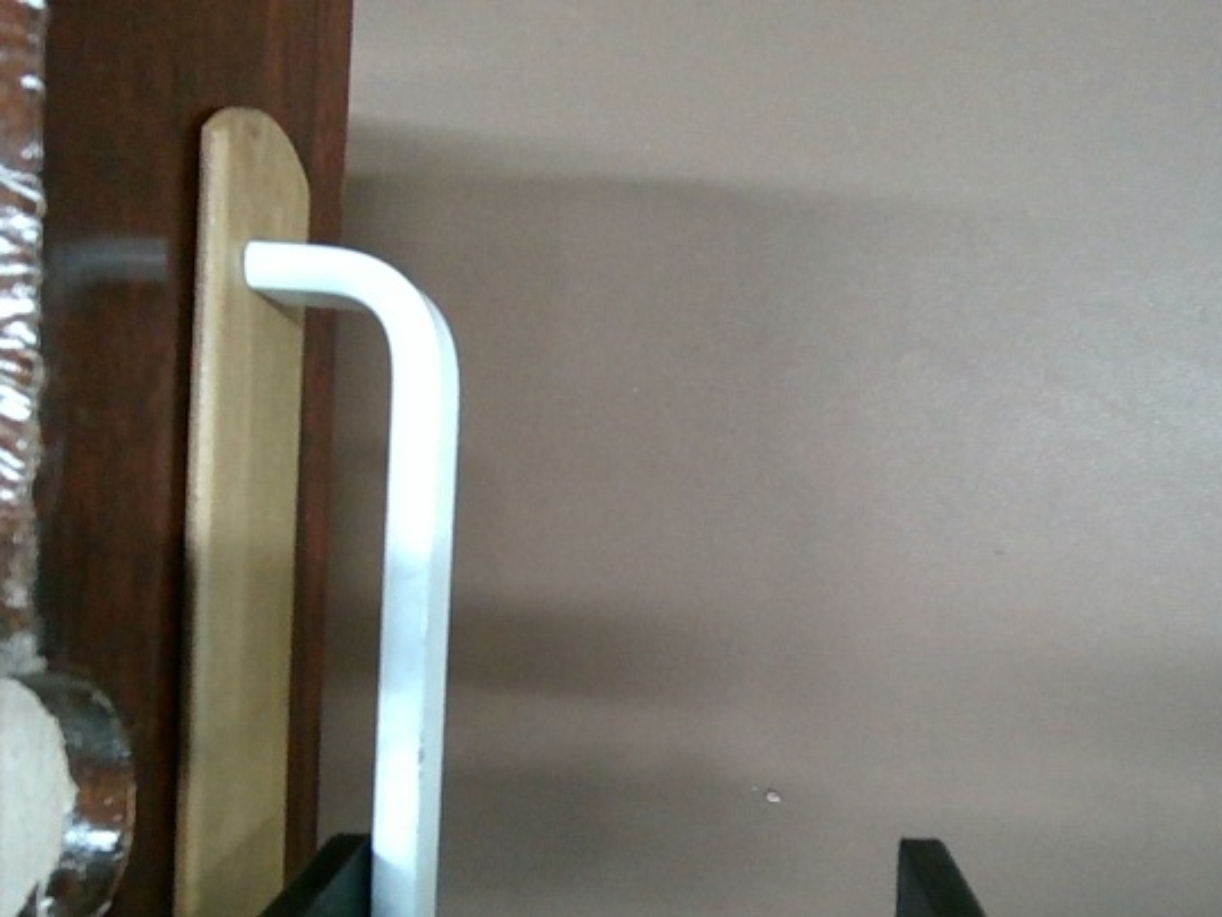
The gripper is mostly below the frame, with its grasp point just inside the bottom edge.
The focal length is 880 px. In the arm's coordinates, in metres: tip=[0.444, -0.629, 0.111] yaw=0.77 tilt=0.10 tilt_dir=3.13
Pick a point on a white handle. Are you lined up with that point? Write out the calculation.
White handle: pixel (293, 272)
Where the gripper would land: (690, 736)
Gap right in the image: about -0.048 m
Gap up in the image: about 0.107 m
Image right, in the arm's axes = (cos(yaw), sin(yaw)) = (cos(0.77), sin(0.77)) = (0.718, 0.696)
Image up, in the arm's axes = (-sin(yaw), cos(yaw)) = (-0.696, 0.718)
Move = gap right * image right + gap up * image up = -0.048 * (0.718, 0.696) + 0.107 * (-0.696, 0.718) = (-0.109, 0.043) m
New position = tip + move = (0.444, -0.629) + (-0.109, 0.043) = (0.335, -0.586) m
Length of the move = sqrt((-0.109)^2 + 0.043^2) = 0.117 m
Lined up (within 0.02 m)? 0.117 >= 0.02, so no
